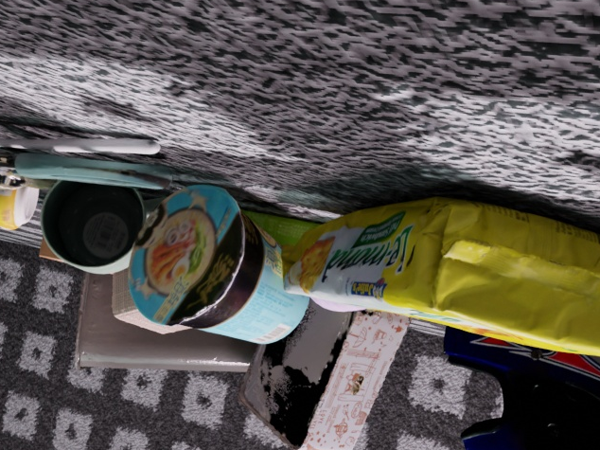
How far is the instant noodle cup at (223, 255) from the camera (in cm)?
68.2
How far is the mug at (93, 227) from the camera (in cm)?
73.6
